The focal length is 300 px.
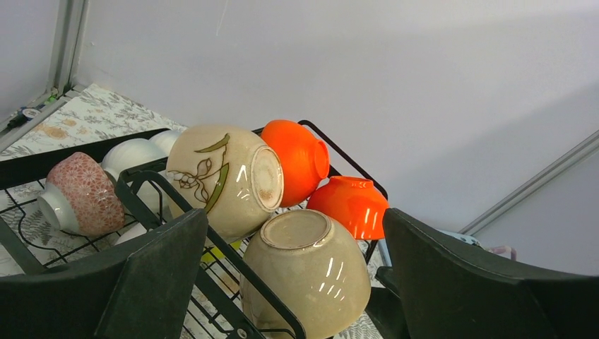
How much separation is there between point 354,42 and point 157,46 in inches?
15.78

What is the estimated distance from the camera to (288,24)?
0.595 metres

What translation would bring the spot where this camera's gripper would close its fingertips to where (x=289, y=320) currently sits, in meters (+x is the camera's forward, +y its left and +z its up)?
(0.046, 0.005, -0.077)

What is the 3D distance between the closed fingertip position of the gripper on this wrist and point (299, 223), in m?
0.104

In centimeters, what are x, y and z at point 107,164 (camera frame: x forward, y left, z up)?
(41.4, 26.6, 1.2)

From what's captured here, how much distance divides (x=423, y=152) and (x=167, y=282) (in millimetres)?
807

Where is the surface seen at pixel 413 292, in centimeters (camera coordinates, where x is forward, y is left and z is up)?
(11.1, -4.1, -4.4)

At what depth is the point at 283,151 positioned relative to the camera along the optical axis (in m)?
0.336

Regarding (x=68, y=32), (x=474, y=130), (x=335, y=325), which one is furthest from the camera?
(x=474, y=130)

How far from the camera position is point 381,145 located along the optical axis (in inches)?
31.26

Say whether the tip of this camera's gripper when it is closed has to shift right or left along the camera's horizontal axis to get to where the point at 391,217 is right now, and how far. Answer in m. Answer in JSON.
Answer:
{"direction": "right", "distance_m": 0.043}

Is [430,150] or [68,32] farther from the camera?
[430,150]

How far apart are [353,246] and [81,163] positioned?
333mm

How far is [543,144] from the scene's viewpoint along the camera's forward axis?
2.688 ft

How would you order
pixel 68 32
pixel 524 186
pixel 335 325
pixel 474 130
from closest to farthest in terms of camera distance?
pixel 335 325, pixel 68 32, pixel 474 130, pixel 524 186

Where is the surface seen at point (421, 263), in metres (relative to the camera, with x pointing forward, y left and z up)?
(0.104, -0.041, -0.031)

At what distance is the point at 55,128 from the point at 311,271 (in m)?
0.549

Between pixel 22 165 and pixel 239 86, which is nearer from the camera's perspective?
pixel 22 165

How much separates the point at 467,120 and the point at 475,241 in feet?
1.446

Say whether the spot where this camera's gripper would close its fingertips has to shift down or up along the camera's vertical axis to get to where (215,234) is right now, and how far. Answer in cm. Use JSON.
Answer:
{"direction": "down", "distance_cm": 2.4}

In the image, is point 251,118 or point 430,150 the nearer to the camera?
point 251,118

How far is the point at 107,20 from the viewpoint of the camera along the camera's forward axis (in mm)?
573

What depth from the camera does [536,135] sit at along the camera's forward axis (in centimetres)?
79.9

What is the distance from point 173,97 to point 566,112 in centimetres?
96.1

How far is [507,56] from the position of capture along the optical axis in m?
0.659

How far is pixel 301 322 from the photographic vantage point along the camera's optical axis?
0.207 meters

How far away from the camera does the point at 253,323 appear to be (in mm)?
221
